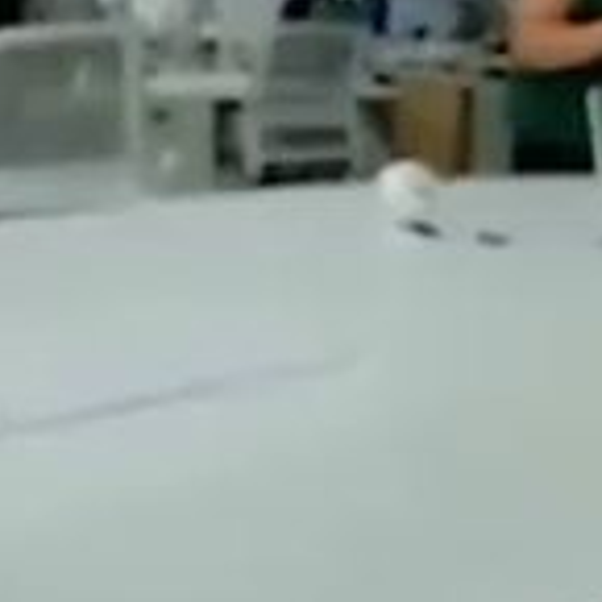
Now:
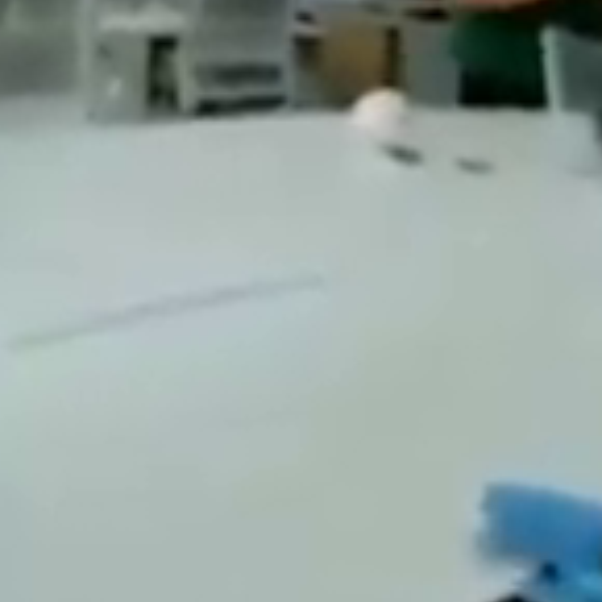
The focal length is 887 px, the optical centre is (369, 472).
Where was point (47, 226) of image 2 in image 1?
[45, 309]
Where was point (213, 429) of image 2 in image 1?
[134, 532]
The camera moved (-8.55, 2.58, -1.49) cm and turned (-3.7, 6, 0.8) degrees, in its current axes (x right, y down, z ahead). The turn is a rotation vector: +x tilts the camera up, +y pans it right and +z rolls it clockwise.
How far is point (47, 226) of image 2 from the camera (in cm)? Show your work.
In image 1: (45, 309)
Lens distortion: too large to triangulate
Estimated depth ≈ 70.3 cm
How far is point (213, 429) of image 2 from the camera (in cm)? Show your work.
In image 1: (134, 532)
Lens distortion: too large to triangulate
Estimated depth ≈ 43.6 cm
